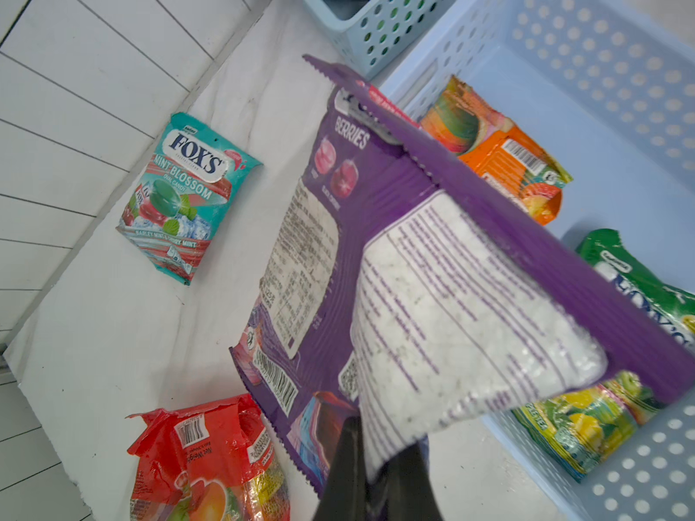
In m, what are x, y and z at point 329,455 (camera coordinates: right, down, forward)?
(-0.006, 0.064, 0.102)

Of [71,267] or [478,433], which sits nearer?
[478,433]

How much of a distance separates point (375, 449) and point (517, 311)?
4.1cm

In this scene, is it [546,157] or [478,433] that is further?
[478,433]

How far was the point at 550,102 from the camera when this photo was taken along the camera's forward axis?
267 millimetres

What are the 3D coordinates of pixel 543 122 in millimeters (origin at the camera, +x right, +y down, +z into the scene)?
(183, -120, 266)

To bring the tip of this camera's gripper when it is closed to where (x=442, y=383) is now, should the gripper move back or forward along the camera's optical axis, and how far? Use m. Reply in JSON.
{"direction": "back", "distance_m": 0.035}

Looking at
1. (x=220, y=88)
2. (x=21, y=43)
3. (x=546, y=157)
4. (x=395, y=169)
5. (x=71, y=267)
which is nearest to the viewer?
(x=395, y=169)

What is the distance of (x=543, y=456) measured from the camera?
0.221 m

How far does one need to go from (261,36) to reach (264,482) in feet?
1.453

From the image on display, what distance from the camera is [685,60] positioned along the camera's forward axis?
17.4 cm

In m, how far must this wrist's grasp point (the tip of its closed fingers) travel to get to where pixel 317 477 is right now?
0.031

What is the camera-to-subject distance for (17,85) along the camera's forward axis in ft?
0.926

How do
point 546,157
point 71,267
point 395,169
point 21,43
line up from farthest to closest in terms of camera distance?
1. point 71,267
2. point 21,43
3. point 546,157
4. point 395,169

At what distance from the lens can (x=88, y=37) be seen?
0.285 metres

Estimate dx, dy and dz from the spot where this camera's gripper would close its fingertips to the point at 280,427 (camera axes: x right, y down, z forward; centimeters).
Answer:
(-3.3, 1.8, 3.6)

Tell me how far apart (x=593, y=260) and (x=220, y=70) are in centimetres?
43.1

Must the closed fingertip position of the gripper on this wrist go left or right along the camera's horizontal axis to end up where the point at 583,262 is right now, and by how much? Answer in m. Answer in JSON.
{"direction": "right", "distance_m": 0.041}

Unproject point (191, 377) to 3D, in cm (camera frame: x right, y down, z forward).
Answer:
(-17.7, 12.6, 34.2)

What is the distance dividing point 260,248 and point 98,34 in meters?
0.237

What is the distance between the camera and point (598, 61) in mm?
217

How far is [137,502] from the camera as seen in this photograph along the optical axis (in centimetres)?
29.2

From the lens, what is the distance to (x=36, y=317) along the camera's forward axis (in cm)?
40.9

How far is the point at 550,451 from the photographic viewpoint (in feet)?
0.768

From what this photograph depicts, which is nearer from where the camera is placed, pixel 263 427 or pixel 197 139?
pixel 263 427

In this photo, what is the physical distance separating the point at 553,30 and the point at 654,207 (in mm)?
164

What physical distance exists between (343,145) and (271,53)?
325mm
